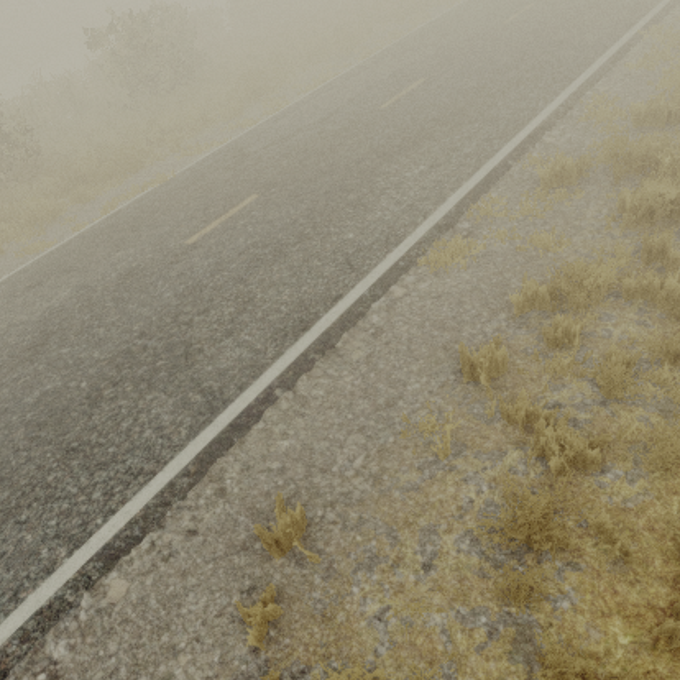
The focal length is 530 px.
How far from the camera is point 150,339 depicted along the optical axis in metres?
6.88

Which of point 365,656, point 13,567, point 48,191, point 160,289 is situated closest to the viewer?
point 365,656

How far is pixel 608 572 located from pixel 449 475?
137 cm

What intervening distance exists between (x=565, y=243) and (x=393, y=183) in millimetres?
3207

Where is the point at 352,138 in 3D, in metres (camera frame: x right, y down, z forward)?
(0.22, -3.95, 11.14)

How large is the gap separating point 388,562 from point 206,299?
4.69 meters

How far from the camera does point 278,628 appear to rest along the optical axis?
3.71 metres

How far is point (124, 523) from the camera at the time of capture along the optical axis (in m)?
4.63

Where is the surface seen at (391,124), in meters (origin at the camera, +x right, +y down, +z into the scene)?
(1.02, -4.27, 11.29)

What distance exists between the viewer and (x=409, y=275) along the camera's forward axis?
7.13m

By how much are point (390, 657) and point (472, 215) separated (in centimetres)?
617

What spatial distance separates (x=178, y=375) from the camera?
6.17 metres

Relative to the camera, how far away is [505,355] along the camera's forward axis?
203 inches

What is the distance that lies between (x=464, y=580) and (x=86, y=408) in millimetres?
4623

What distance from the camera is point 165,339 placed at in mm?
6817

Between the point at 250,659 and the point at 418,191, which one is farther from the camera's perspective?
the point at 418,191

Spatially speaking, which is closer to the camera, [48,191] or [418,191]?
[418,191]

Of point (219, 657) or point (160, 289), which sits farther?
point (160, 289)

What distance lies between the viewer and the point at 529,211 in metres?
7.67

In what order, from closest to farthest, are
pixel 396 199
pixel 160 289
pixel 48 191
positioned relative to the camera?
pixel 160 289 → pixel 396 199 → pixel 48 191

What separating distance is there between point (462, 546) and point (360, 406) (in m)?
1.87

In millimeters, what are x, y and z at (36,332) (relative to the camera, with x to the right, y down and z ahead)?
(-4528, -79, 7713)

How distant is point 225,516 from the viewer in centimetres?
463
